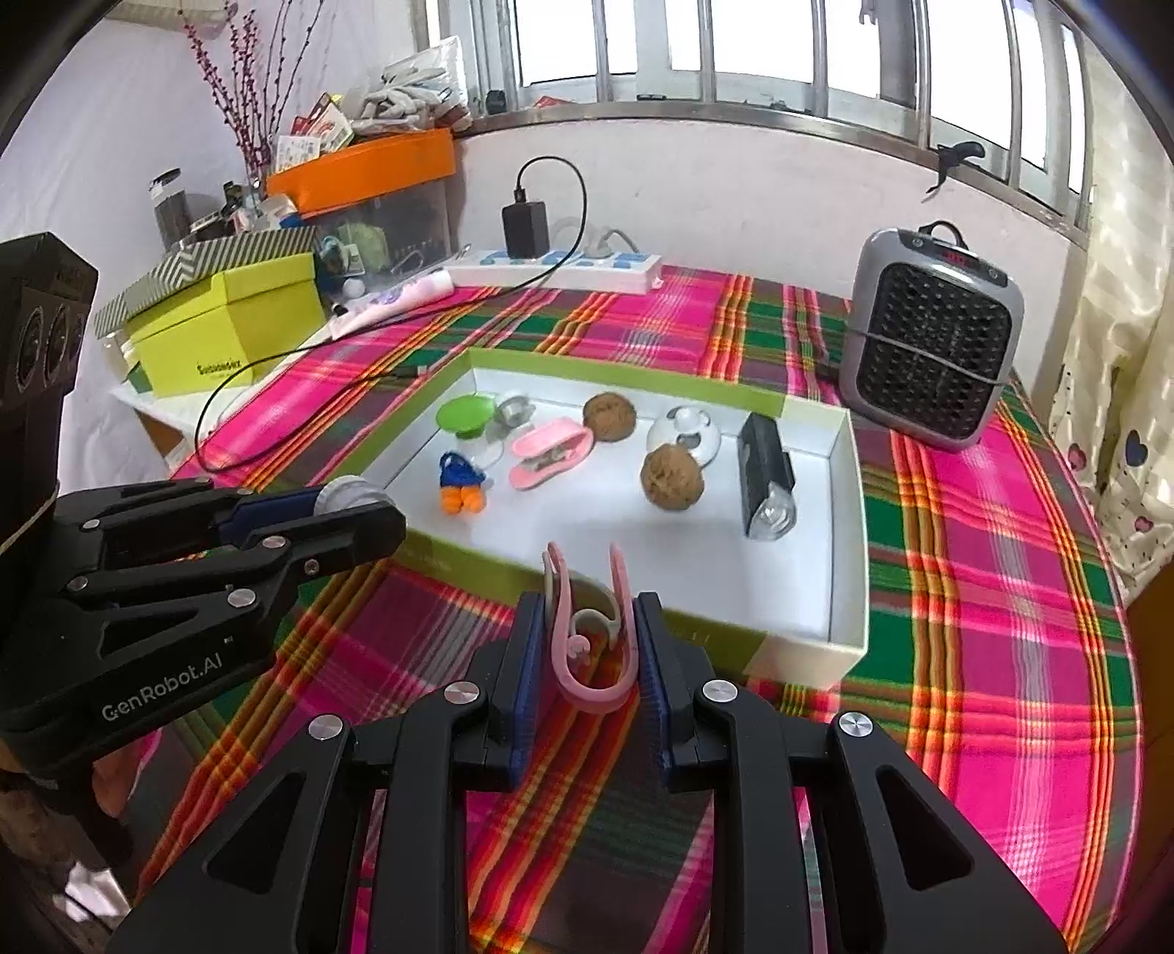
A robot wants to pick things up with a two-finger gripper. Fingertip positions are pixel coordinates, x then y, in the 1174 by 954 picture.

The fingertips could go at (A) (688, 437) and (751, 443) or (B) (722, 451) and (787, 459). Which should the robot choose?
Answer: B

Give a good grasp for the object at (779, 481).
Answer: [[719, 481], [805, 488]]

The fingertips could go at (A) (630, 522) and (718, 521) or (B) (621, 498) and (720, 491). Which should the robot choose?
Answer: B

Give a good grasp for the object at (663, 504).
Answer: [[629, 458], [721, 526]]

